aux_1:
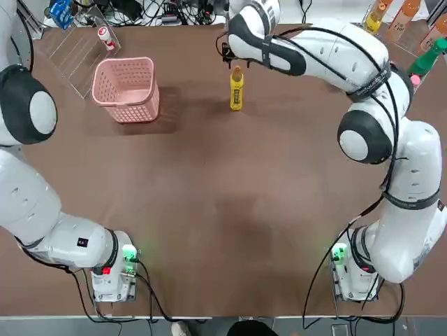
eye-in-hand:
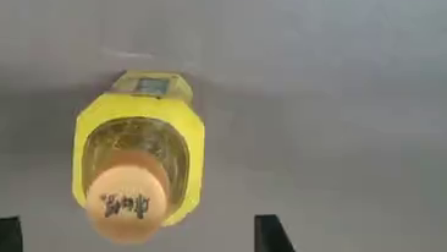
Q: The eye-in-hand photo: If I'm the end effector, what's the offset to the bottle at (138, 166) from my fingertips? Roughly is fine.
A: Left: 2mm, up: 17mm and forward: 11mm
